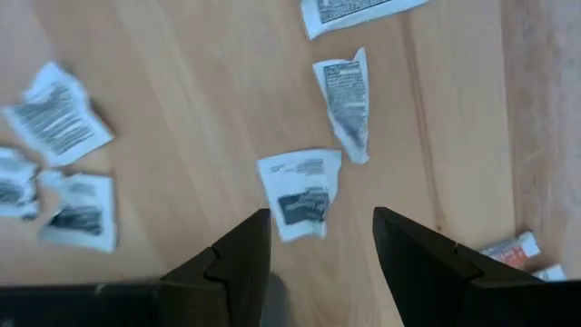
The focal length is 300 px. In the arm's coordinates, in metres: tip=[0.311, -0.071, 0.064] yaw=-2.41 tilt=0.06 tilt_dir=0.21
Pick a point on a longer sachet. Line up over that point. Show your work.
Longer sachet: pixel (345, 104)
Where the gripper would land: (316, 162)
Offset right in the picture ≈ 0.015 m
Offset up in the picture ≈ 0.035 m
Picture right, in the arm's axes = (cos(yaw), sin(yaw)) = (cos(-2.41), sin(-2.41)) = (-0.744, -0.668)
Picture up, in the arm's axes = (-sin(yaw), cos(yaw)) = (0.668, -0.744)
Move = offset right * picture right + offset up * picture up = 0.015 * (-0.744, -0.668) + 0.035 * (0.668, -0.744) = (0.012, -0.036) m
Target = tip + move = (0.311, -0.071) + (0.012, -0.036) = (0.323, -0.107) m
Distance to move = sqrt(0.012^2 + (-0.036)^2) = 0.038 m
Lined up already (within 0.02 m)? 0.038 >= 0.02, so no
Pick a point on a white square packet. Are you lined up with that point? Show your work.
White square packet: pixel (300, 190)
Where the gripper would land: (316, 162)
Offset right in the picture ≈ -0.009 m
Offset up in the picture ≈ -0.017 m
Picture right, in the arm's axes = (cos(yaw), sin(yaw)) = (cos(-2.41), sin(-2.41)) = (-0.744, -0.668)
Picture up, in the arm's axes = (-sin(yaw), cos(yaw)) = (0.668, -0.744)
Move = offset right * picture right + offset up * picture up = -0.009 * (-0.744, -0.668) + (-0.017) * (0.668, -0.744) = (-0.005, 0.019) m
Target = tip + move = (0.311, -0.071) + (-0.005, 0.019) = (0.306, -0.052) m
Distance to move = sqrt((-0.005)^2 + 0.019^2) = 0.01965 m
Lined up (within 0.02 m)? 0.01965 < 0.02, so yes
